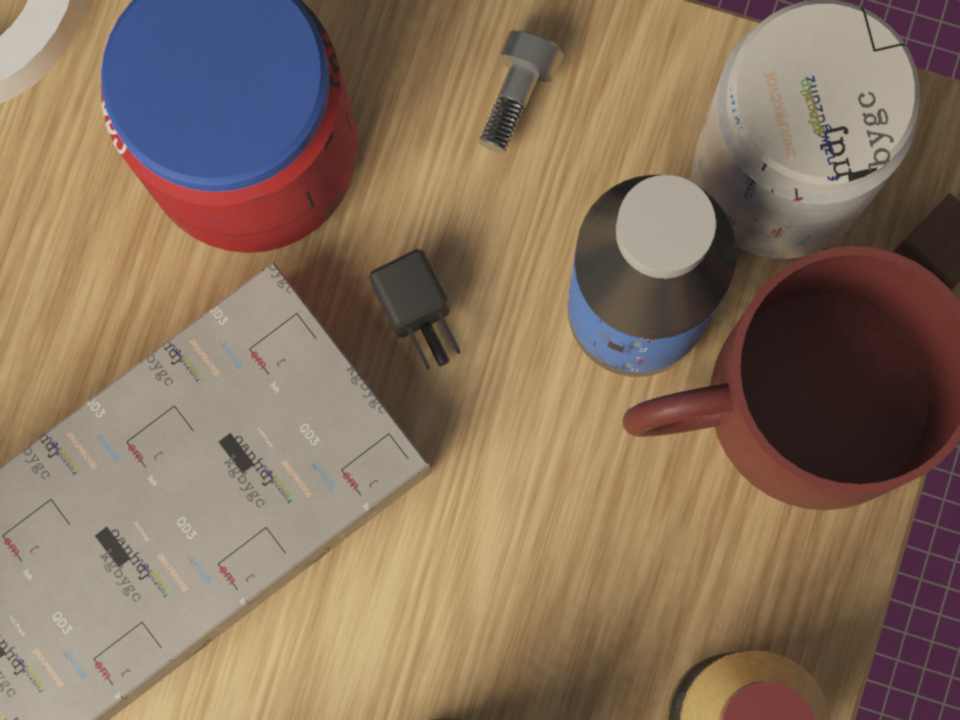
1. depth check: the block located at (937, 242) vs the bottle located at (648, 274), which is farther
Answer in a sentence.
Of the block located at (937, 242) and the bottle located at (648, 274), the camera is farther from the block.
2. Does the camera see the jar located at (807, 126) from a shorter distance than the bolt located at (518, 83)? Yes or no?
yes
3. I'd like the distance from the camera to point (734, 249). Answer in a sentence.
Along the camera's viewing axis, point (734, 249) is 74.8 centimeters out.
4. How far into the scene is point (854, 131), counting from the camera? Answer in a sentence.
The estimated depth of point (854, 131) from the camera is 74.3 centimeters.
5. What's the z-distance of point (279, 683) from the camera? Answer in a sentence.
The range from the camera to point (279, 683) is 85.0 centimeters.
